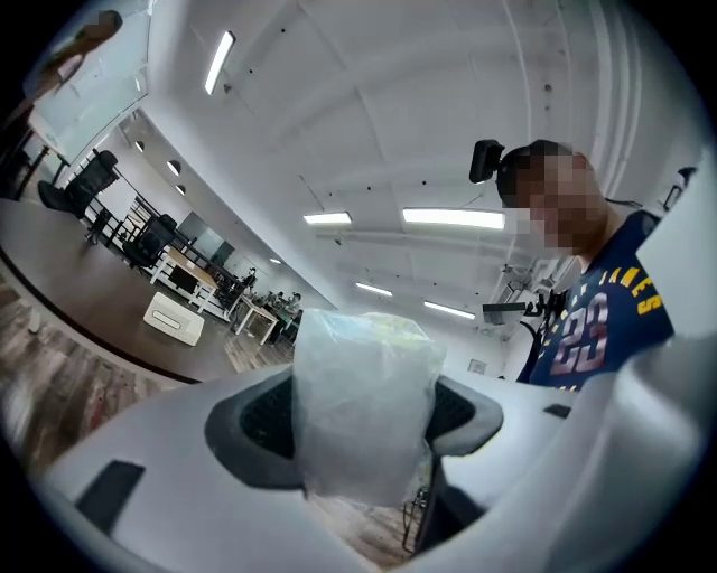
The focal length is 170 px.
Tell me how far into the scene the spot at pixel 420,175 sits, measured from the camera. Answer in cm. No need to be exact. 230 cm
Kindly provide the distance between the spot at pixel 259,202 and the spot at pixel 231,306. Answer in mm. 2612 mm
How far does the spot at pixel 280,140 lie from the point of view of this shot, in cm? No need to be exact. 270 cm
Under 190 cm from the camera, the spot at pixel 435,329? No
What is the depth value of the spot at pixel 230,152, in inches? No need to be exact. 102 in
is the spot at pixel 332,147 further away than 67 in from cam Yes
